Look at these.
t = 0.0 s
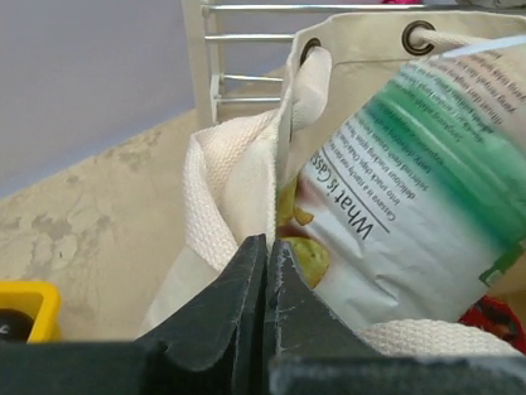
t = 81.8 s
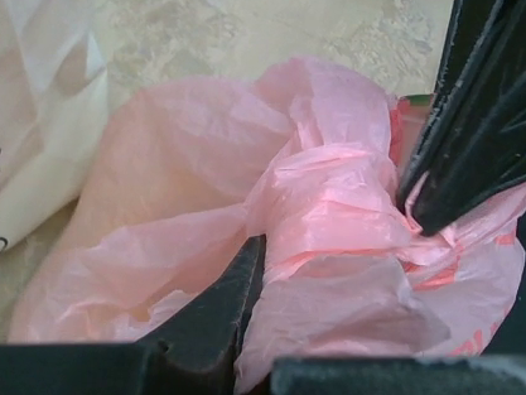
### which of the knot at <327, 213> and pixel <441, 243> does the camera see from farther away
pixel <441, 243>

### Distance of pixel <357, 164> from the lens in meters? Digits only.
0.138

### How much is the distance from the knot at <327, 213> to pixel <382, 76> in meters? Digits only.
0.426

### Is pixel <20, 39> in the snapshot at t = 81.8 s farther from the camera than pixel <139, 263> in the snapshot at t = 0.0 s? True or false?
false

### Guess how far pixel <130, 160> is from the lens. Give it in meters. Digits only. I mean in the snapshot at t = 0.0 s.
0.622

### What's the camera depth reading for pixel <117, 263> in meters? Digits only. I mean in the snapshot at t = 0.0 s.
0.523

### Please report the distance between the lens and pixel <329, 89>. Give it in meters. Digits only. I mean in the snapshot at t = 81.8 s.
0.166

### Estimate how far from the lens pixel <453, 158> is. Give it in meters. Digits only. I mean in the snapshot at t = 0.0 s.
0.185

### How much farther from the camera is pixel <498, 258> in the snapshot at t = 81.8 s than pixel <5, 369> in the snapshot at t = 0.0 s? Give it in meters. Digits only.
0.145

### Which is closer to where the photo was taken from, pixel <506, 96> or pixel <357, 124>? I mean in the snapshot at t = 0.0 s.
pixel <506, 96>

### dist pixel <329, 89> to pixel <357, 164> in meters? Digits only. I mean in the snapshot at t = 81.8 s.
0.039

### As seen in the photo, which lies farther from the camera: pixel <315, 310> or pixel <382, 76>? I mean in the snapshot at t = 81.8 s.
pixel <382, 76>

